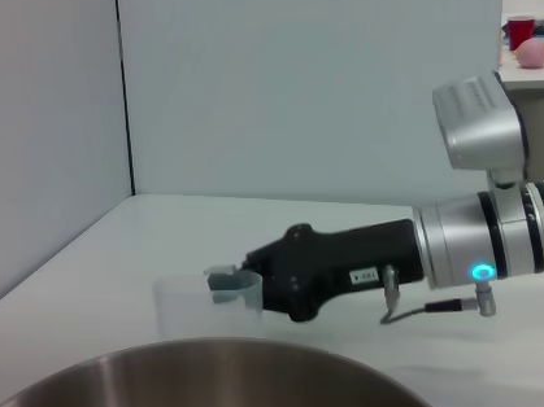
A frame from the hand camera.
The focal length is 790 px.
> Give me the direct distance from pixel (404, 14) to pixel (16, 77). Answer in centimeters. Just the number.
37.8
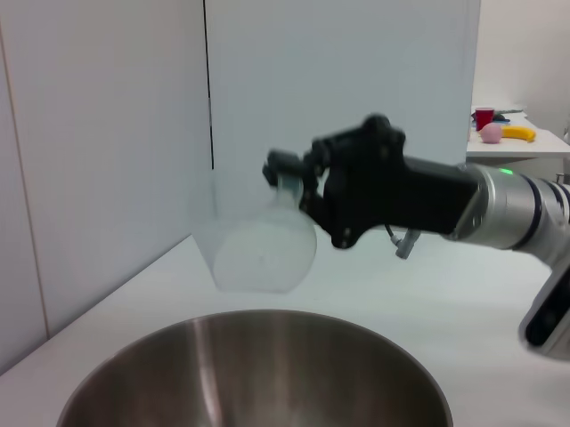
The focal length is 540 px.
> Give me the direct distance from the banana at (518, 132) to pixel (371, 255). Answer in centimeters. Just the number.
122.7
